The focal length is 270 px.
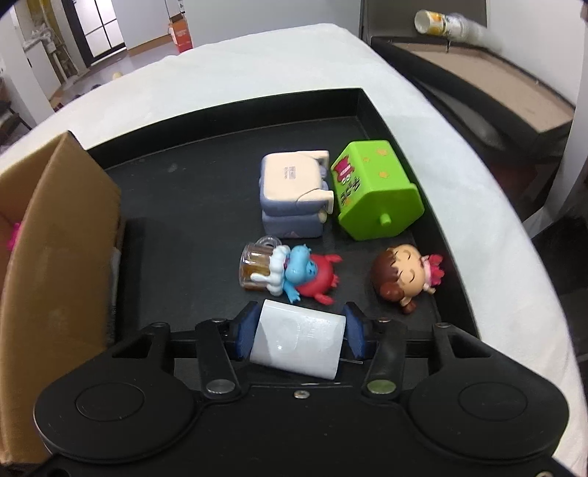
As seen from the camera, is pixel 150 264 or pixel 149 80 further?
pixel 149 80

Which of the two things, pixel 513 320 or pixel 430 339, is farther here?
pixel 513 320

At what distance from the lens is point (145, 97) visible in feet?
1.08

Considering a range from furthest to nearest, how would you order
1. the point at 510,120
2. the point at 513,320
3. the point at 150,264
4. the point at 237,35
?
the point at 237,35 → the point at 510,120 → the point at 150,264 → the point at 513,320

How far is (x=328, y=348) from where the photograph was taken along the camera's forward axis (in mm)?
115

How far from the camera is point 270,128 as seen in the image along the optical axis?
0.24 m

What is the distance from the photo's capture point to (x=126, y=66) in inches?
61.13

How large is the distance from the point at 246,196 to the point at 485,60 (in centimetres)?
72.4

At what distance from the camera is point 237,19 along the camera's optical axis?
1.00 meters

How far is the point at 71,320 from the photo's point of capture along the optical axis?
9.9cm

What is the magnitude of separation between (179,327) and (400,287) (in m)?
0.14

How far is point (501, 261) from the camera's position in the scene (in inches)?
6.42

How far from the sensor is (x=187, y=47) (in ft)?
4.93

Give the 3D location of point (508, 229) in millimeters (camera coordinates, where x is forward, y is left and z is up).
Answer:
(177, -169, 11)

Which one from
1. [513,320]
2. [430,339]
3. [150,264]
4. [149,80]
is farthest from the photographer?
[149,80]

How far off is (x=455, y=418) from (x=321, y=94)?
251 mm

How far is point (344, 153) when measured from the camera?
0.563 feet

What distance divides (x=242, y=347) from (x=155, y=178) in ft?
0.64

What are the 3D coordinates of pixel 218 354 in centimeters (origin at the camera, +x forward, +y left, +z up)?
(7.1, 2.4, -3.2)

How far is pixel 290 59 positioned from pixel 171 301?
0.36 m

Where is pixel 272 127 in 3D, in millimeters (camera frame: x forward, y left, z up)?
(242, 27, 109)

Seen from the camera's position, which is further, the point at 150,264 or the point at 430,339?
the point at 150,264

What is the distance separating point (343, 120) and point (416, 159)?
0.08 m
